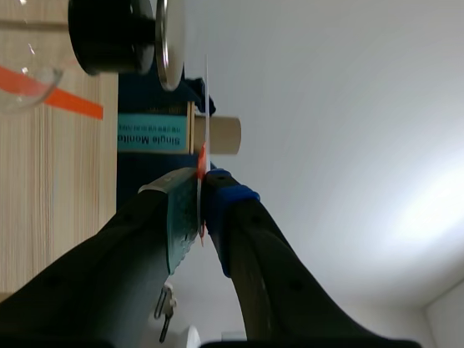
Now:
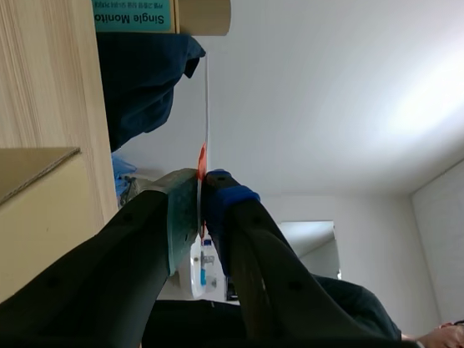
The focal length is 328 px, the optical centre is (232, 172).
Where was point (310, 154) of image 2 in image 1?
[315, 261]
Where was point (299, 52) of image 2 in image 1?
[302, 164]
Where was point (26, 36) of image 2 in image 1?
[56, 165]
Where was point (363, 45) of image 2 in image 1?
[363, 160]
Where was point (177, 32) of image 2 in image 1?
[191, 153]
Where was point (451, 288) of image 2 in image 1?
out of view
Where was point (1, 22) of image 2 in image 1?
[37, 157]
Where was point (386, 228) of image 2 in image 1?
hidden
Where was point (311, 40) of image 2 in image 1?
[314, 154]
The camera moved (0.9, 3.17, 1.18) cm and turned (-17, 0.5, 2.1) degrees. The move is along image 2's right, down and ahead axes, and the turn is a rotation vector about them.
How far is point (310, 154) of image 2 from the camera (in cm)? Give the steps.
In image 1: (315, 261)
Lens distortion: small
With the camera's turn undone = (315, 261) rotated by (17, -0.5, -2.1) degrees = (311, 159)
Shift in y = 159 - 154 = 5 px, too small to triangulate
Depth ≈ 196.3 cm
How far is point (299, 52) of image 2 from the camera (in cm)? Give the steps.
In image 1: (302, 164)
Lens distortion: small
With the camera's turn undone = (302, 164) rotated by (17, -0.5, -2.1) degrees = (301, 60)
Shift in y = 60 - 52 = 8 px, too small to triangulate
Depth ≈ 123.5 cm
